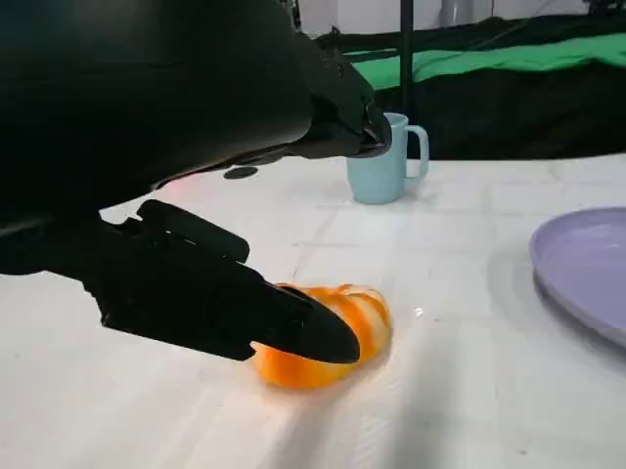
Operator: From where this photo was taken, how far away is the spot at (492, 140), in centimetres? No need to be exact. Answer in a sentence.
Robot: From the viewpoint of this photo, the spot at (492, 140) is 74 centimetres away.
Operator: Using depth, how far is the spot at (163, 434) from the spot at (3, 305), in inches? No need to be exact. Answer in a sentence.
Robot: From the spot at (163, 434) to the spot at (3, 305) it is 11 inches.
